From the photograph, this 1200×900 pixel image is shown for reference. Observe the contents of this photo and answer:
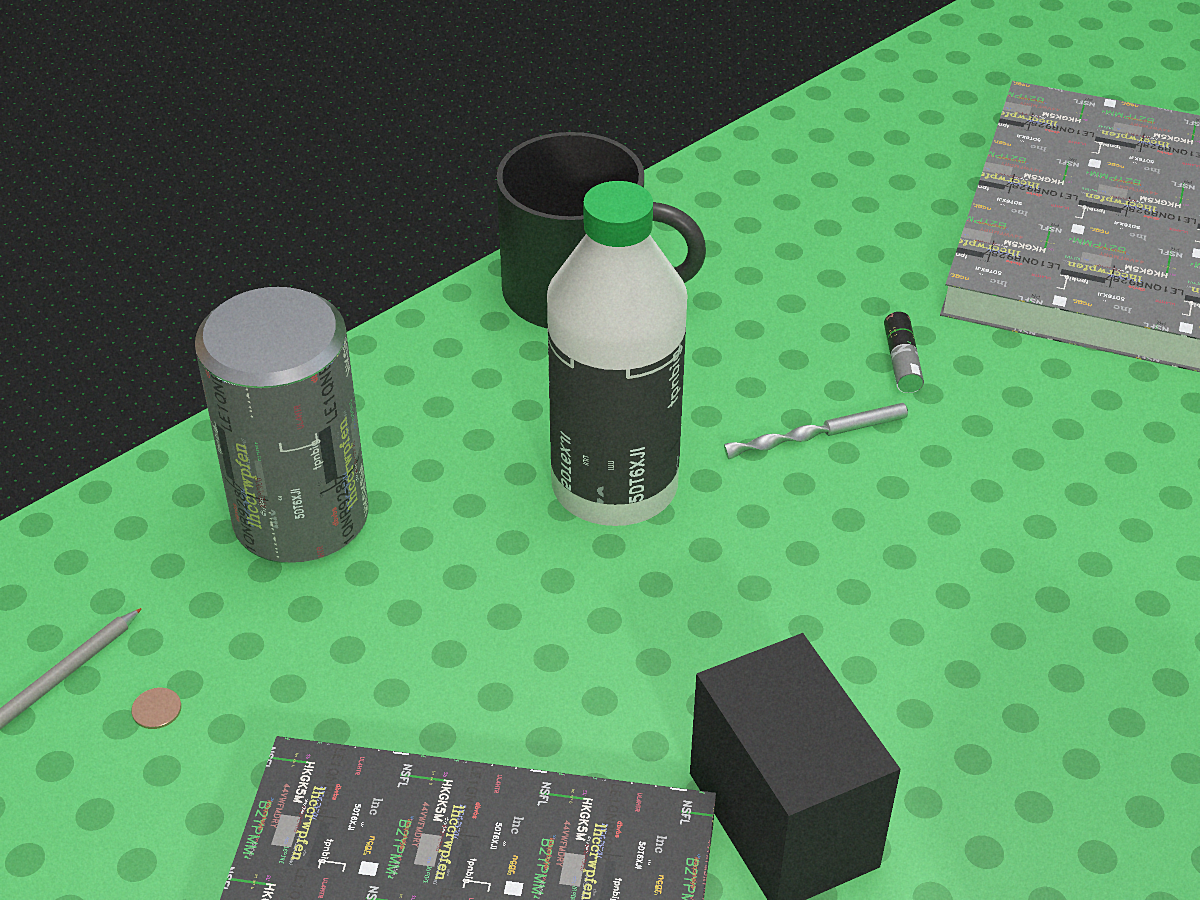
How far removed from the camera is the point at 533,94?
259.1cm

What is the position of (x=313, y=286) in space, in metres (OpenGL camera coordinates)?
(-0.366, 0.209, -2.278)

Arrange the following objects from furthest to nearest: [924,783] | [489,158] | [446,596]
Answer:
[489,158] > [446,596] > [924,783]

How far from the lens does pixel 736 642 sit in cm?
81.5

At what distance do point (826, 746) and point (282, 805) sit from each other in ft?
0.724

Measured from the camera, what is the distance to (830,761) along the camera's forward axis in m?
0.684

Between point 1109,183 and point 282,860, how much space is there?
0.617 metres

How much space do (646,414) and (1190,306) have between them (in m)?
0.328

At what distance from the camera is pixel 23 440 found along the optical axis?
2.077 m

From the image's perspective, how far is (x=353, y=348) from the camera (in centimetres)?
95.8

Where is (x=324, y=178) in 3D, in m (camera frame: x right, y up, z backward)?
(-0.378, 0.372, -2.443)

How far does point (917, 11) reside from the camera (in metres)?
2.756

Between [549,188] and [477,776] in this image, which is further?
[549,188]

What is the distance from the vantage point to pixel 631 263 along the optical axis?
0.774m

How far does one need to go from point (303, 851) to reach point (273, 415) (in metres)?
0.189

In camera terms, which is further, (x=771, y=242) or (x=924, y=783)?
(x=771, y=242)

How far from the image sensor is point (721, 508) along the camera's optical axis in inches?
34.43

